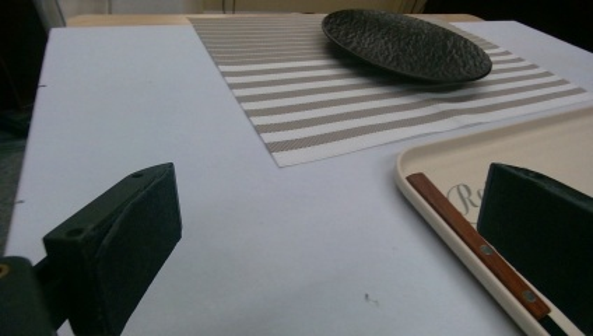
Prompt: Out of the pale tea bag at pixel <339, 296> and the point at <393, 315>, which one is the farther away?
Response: pale tea bag not visible

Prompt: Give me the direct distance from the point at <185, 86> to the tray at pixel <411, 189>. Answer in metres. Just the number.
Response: 0.21

